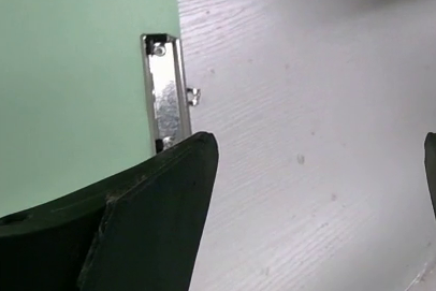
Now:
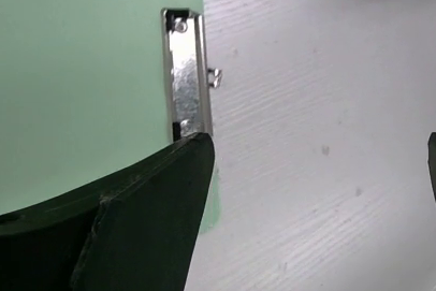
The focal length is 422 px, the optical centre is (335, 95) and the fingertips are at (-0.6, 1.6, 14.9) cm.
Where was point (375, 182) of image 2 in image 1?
[350, 187]
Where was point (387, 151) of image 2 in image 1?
[360, 158]
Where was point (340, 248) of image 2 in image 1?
[319, 251]
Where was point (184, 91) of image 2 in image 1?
[165, 110]
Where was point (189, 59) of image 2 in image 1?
[169, 80]
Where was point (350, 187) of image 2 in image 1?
[326, 193]
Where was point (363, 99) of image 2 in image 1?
[335, 110]
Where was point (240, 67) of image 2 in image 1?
[217, 85]
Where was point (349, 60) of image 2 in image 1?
[320, 74]
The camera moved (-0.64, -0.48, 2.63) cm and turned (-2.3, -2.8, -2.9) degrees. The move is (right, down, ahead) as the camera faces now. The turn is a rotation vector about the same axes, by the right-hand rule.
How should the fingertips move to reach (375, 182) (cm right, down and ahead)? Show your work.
Match in image 1: (350, 187)
Lens distortion: small
With the camera's turn undone = (350, 187) rotated by (2.3, 2.8, 2.9) degrees = (366, 171)
Disparity in y = 171 - 182 = -11 px
Pixels from centre = 171 - 95 = 76 px
Depth = (focal length * move down - pixels from centre * move ahead) / disparity = (422 * (-0.48) - 76 * 2.63) / (-11) = (-202.56 - 199.88) / (-11) = -402.44 / (-11) = 36.6 cm
Right of the camera = (x - centre x) * depth / focal length = (375 - 335) * 36.6 / 422 = 3.5 cm
Down from the camera = (y - centre y) * depth / focal length = (182 - 95) * 36.6 / 422 = 7.5 cm
Offset = (right, down, depth) - fingertips = (3.5, 7.5, 36.6) - (-0.6, 1.6, 14.9) = (4.1, 5.9, 21.7) cm
Would the fingertips close on that exact spot? no
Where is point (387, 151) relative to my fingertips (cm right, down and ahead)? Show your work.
Match in image 1: (360, 158)
Lens distortion: small
With the camera's turn undone = (360, 158) rotated by (2.3, 2.8, 2.9) degrees = (378, 143)
Disparity in x = 378 - 387 = -9 px, too small to triangulate
Depth by eye ≈ 37.7 cm
Right of the camera = (x - centre x) * depth / focal length = (387 - 335) * 37.7 / 422 = 4.6 cm
Down from the camera = (y - centre y) * depth / focal length = (151 - 95) * 37.7 / 422 = 5.0 cm
Offset = (right, down, depth) - fingertips = (4.6, 5.0, 37.7) - (-0.6, 1.6, 14.9) = (5.2, 3.4, 22.8) cm
Would the fingertips close on that exact spot? no
